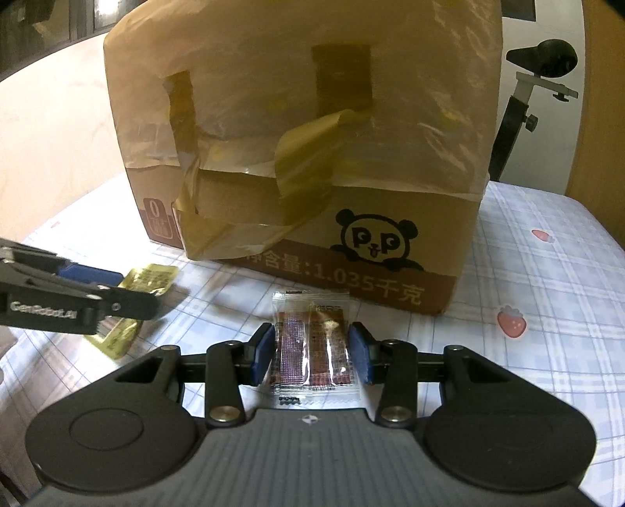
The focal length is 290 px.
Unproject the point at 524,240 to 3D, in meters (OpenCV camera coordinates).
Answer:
(0.235, -0.018, 0.255)

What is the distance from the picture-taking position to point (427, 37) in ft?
0.311

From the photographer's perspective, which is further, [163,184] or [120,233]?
[120,233]

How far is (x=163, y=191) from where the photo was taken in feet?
0.762

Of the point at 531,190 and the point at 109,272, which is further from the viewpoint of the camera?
the point at 531,190

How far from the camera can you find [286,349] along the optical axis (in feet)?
0.426

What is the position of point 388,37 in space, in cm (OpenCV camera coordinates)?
(3.6, -10.1, 10.2)

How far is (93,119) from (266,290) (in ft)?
3.792

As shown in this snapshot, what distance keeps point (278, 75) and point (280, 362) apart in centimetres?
14.6

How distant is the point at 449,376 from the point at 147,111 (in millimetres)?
253

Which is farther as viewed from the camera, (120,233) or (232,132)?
(120,233)

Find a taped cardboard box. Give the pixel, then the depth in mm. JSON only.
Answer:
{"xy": [305, 156], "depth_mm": 128}

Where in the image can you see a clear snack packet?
(311, 343)

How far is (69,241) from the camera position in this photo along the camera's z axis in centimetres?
30.2

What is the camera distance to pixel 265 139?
161 mm

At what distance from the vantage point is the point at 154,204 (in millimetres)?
251

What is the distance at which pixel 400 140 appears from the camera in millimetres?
131

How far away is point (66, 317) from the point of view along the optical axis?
4.33 inches

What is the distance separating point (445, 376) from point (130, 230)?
0.353 meters
